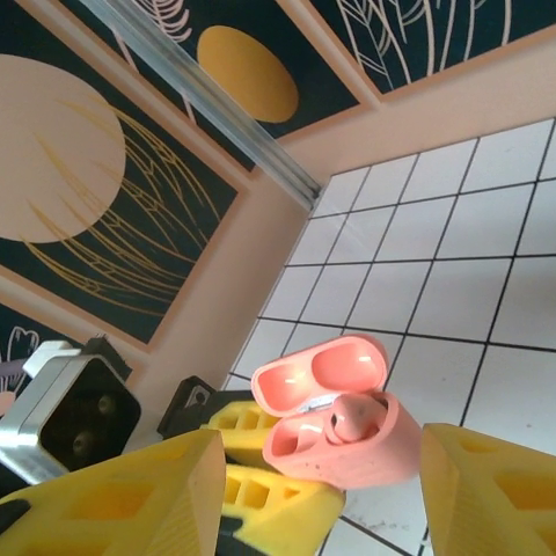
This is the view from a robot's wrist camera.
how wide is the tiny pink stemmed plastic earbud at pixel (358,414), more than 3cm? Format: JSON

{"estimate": false}

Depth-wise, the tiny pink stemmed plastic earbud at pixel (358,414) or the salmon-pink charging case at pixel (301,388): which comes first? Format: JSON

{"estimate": "tiny pink stemmed plastic earbud"}

